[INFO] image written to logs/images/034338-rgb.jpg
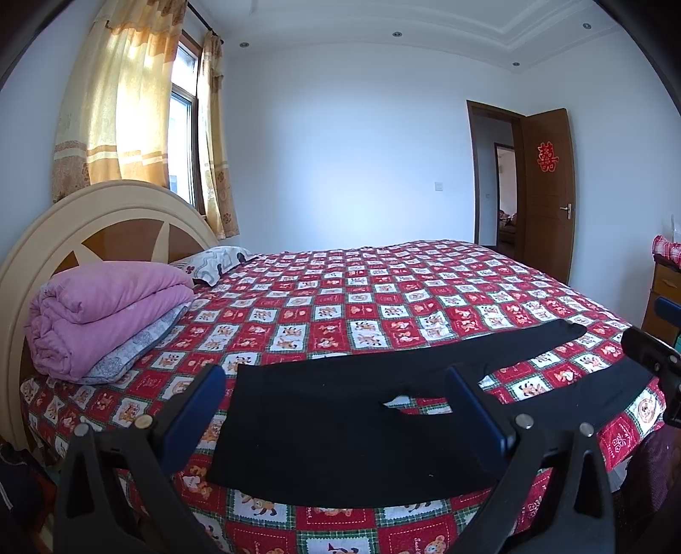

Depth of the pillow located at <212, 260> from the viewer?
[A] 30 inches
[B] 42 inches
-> B
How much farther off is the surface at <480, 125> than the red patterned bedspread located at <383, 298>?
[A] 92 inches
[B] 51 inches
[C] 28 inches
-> A
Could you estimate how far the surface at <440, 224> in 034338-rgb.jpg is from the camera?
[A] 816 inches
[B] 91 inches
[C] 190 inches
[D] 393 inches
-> B
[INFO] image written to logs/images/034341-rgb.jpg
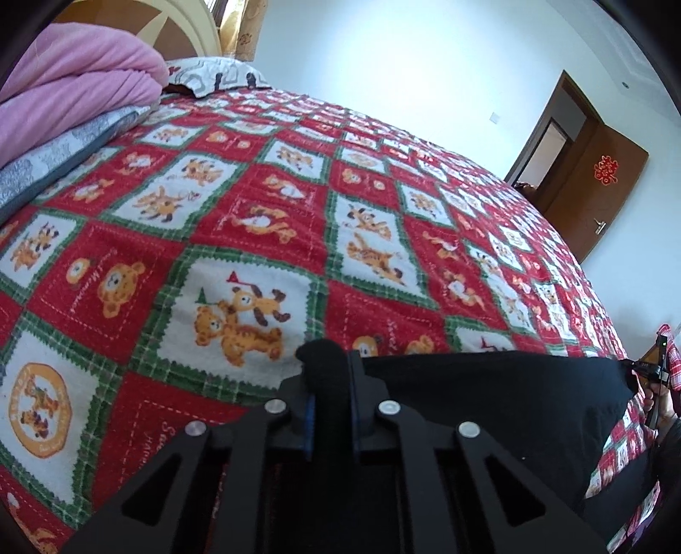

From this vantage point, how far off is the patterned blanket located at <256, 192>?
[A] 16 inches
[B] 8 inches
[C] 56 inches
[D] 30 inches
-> B
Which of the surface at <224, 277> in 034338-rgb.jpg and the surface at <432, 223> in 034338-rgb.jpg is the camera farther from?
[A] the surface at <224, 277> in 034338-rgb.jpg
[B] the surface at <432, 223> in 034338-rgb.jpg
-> B
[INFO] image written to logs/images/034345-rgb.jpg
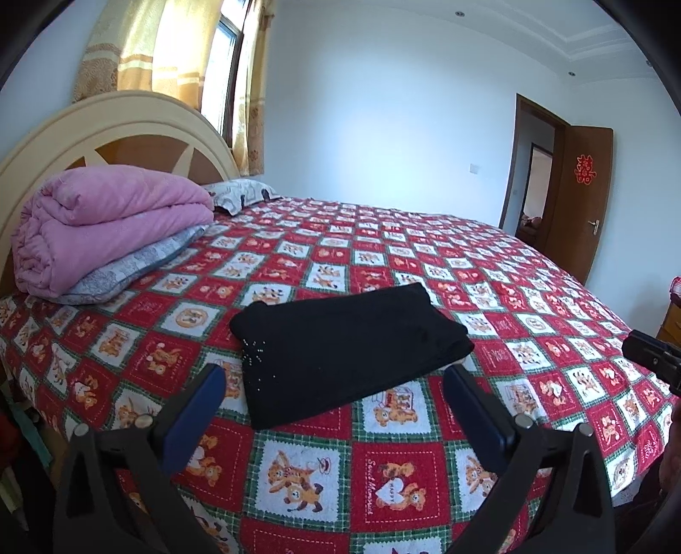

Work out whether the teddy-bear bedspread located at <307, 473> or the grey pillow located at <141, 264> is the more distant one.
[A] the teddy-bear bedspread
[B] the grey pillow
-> B
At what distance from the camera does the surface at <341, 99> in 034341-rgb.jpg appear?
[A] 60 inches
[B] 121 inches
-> A
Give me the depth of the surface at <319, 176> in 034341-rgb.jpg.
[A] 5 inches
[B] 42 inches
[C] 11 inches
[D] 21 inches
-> C
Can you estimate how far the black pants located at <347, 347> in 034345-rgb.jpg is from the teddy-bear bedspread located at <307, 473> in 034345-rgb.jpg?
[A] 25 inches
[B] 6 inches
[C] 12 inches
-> B
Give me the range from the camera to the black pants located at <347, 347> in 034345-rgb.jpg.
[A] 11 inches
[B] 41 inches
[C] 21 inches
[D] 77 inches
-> A
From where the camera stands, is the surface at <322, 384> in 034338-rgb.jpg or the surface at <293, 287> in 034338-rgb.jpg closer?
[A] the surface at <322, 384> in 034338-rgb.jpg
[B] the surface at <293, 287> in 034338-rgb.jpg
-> A
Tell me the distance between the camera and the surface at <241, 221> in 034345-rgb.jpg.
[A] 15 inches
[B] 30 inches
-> B
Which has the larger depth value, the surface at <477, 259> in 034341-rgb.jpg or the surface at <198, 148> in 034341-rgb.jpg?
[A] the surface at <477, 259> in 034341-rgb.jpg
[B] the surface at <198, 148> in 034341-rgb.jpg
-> A
